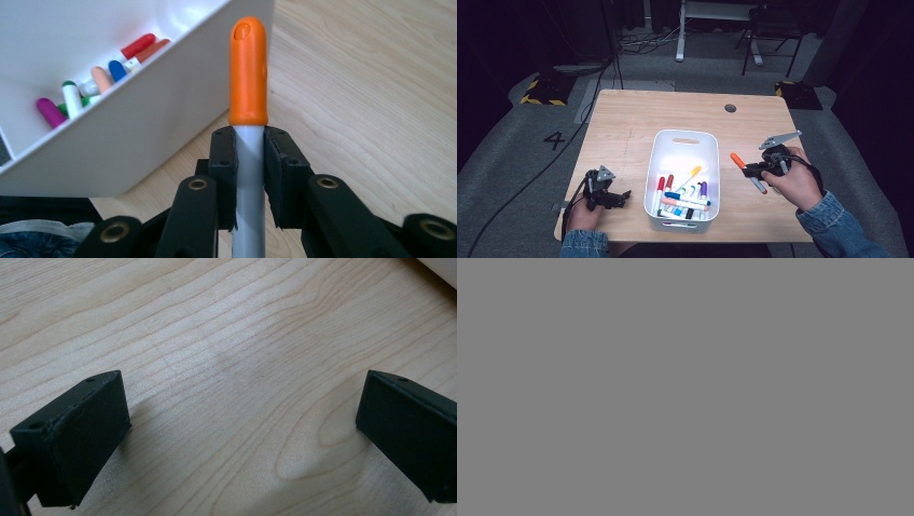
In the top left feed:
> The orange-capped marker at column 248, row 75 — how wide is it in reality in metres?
0.015
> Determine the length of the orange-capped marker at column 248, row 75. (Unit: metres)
0.043
